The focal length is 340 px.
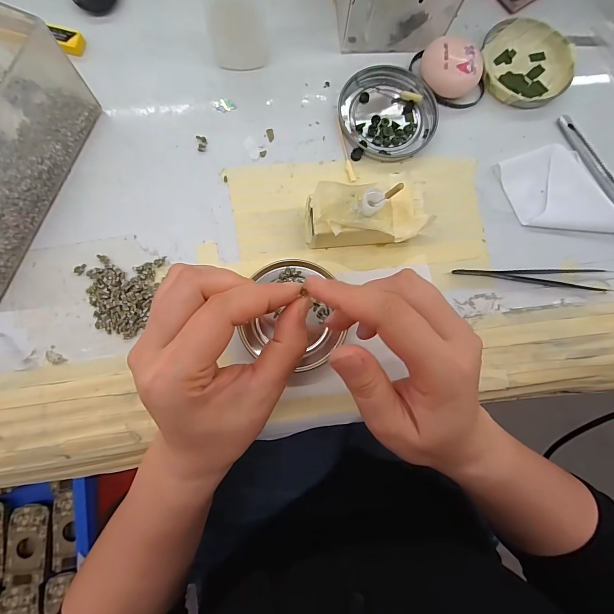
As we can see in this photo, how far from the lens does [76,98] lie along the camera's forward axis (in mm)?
258

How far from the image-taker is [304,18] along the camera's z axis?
0.29 metres

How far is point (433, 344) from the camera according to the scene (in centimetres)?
15.5

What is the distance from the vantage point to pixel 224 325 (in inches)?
5.99

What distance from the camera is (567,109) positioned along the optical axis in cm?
29.1

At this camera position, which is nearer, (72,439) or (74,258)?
(72,439)

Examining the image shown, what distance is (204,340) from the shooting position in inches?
5.84

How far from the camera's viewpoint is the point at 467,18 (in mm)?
299

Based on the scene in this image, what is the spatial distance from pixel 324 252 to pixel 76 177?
0.20 metres

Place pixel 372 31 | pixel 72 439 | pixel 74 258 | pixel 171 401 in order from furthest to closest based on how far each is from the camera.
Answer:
pixel 372 31, pixel 74 258, pixel 72 439, pixel 171 401

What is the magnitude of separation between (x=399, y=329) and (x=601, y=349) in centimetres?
20.9

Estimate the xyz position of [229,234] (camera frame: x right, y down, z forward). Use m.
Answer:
(-0.059, -0.055, 0.261)

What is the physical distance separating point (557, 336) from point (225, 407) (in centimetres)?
25.1

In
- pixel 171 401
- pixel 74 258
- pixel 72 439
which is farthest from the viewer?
pixel 74 258

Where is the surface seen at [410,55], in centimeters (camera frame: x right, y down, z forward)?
(8.7, -21.0, 28.5)

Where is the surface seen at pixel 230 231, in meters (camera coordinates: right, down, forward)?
(-0.058, -0.058, 0.262)

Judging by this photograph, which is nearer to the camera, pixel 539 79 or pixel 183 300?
pixel 183 300

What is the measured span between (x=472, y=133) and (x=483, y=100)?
3.1cm

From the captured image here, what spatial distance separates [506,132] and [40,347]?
0.40 metres

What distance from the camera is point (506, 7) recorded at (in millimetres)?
299

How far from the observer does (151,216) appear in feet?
0.85

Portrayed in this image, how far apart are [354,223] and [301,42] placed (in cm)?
17.9

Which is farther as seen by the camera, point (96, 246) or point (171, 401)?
point (96, 246)
